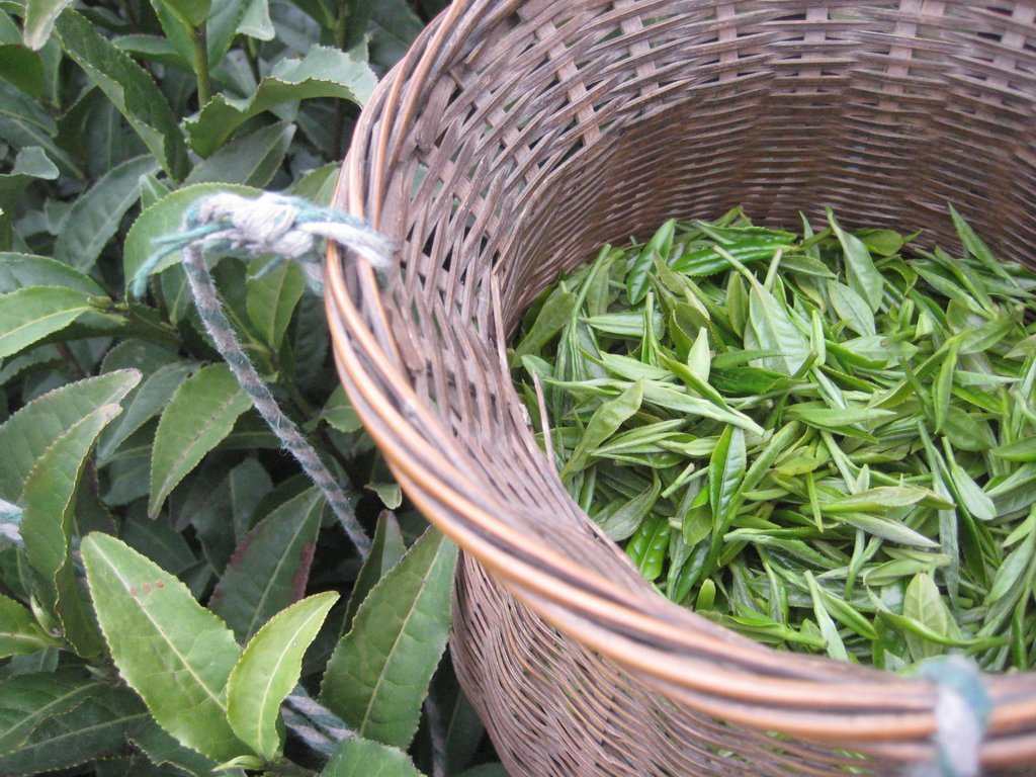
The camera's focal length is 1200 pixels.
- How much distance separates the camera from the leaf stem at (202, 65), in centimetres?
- 45.0 centimetres
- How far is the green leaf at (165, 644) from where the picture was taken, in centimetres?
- 34.9 centimetres
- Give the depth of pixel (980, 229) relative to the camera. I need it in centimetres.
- 46.8 centimetres
